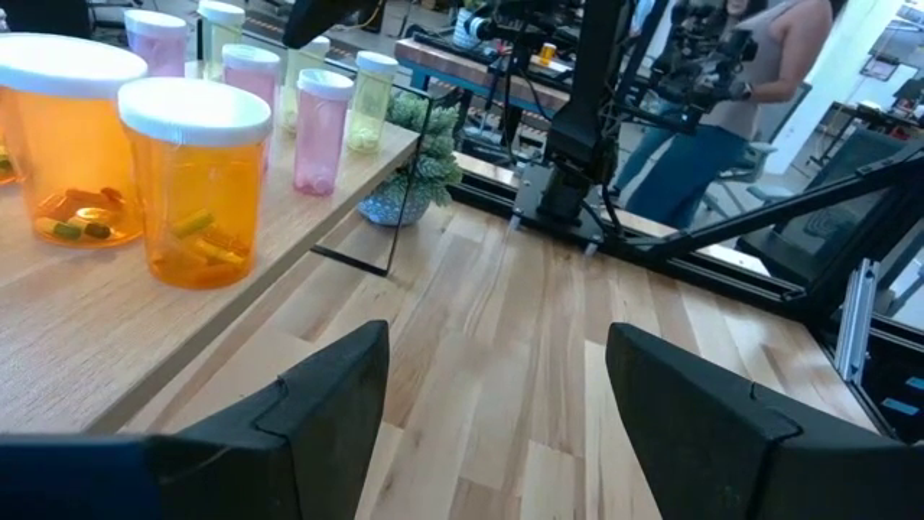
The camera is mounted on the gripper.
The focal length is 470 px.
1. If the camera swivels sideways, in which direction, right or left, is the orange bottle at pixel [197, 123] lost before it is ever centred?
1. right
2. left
1
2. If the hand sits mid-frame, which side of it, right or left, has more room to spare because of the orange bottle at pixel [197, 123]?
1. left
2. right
2
